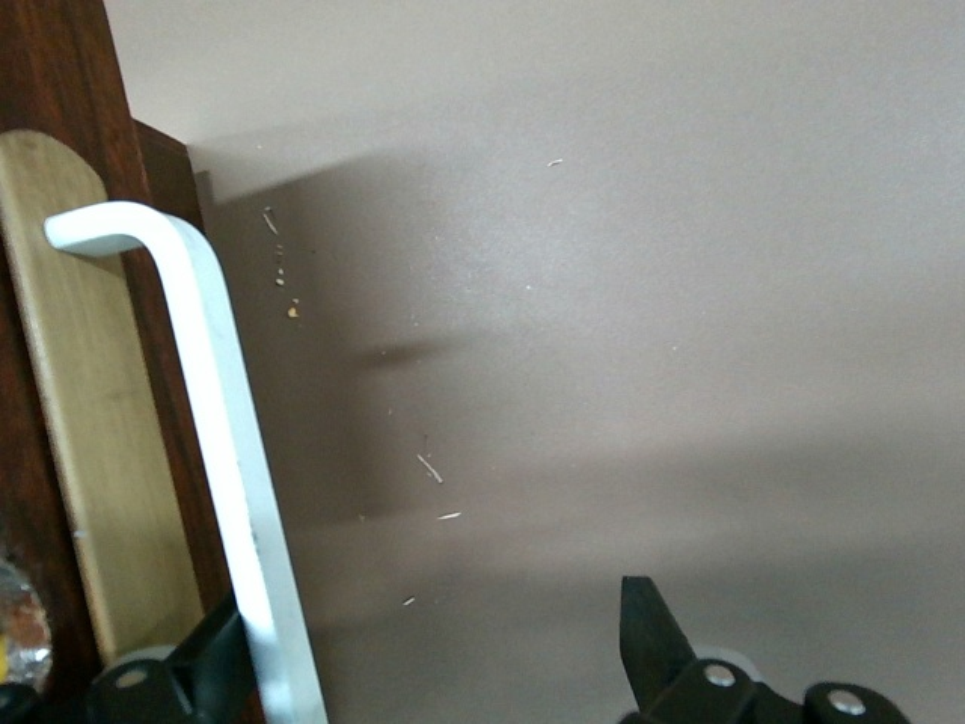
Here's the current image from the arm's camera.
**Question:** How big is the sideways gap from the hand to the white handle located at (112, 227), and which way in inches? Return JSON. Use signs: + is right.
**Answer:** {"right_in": -2.9}

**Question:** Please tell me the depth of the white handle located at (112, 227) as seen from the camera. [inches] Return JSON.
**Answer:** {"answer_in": 5.0}

